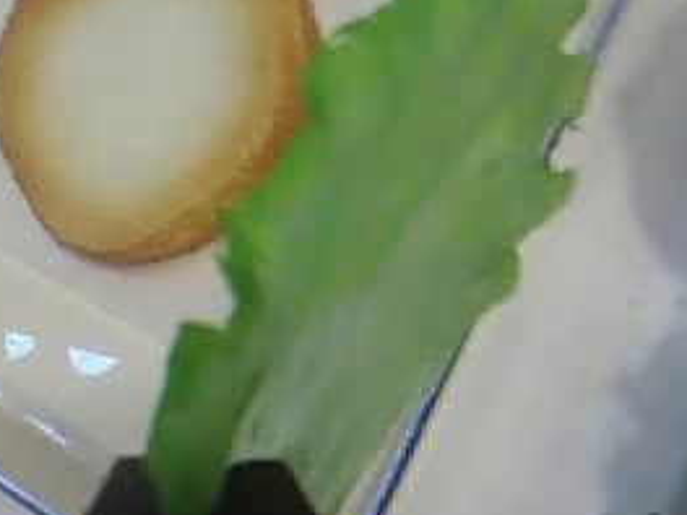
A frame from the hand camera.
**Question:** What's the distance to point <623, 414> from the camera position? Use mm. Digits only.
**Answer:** 279

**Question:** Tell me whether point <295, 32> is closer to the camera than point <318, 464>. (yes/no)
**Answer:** No.

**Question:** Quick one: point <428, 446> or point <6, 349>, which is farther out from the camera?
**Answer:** point <6, 349>

